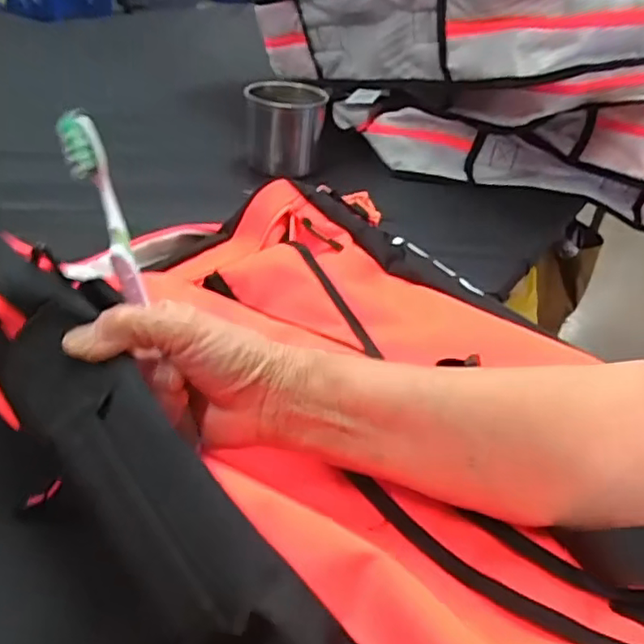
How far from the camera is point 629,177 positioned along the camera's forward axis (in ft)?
2.53

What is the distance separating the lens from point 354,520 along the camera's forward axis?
13.77 inches

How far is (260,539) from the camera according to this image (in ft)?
0.85

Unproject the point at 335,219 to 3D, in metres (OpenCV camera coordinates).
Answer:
(0.013, -0.096, 0.577)

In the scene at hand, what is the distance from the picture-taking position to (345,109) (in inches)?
33.50

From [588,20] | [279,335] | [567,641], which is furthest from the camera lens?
[588,20]

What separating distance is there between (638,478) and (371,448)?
0.420ft

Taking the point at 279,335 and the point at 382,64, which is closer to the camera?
the point at 279,335

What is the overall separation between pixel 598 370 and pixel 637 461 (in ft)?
0.17

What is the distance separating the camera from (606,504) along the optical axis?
0.29 metres

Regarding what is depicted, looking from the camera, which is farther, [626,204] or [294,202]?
[626,204]

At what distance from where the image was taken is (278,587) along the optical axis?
242 mm

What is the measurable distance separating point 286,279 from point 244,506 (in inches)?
8.63

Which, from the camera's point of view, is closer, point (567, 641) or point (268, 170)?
point (567, 641)

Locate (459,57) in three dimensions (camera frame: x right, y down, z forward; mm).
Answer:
(152, -293, 681)

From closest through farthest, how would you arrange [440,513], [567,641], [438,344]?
[567,641], [440,513], [438,344]

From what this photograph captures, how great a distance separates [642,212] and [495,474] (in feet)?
2.29

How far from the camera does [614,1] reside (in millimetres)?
657

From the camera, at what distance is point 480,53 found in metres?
0.67

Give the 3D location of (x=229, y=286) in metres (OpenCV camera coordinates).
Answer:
(-0.069, -0.026, 0.459)

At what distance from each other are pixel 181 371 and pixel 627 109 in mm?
652

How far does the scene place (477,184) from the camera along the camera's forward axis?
82.6 cm

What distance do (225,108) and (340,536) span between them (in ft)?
2.85
